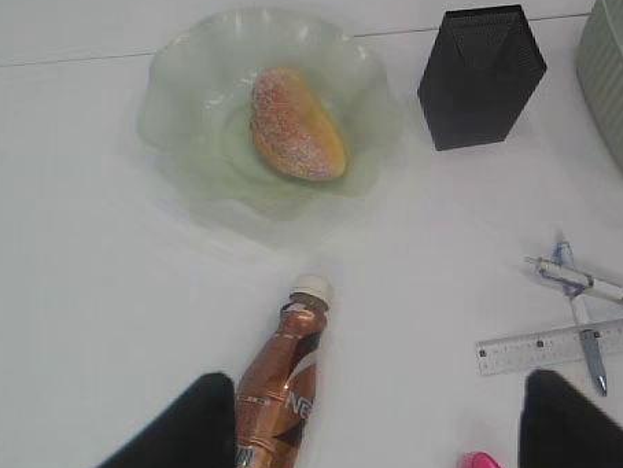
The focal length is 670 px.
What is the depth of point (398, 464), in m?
0.52
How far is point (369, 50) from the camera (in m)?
0.62
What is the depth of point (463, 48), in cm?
61.5
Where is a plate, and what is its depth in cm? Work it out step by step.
Pixel: (192, 120)
Edge pixels: (150, 83), (397, 141)
Apparent span = sqrt((397 - 150)**2 + (141 - 83)**2) = 254 px
Physical span ~ 21.4 cm
Depth = focal length * physical span / apparent span = 670 * 21.4 / 254 = 56.4 cm
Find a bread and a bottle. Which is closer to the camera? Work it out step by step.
Bread: at (297, 135), depth ~ 55.8 cm
Bottle: at (277, 387), depth ~ 47.3 cm
Comparison: 47.3 < 55.8
Closer: bottle
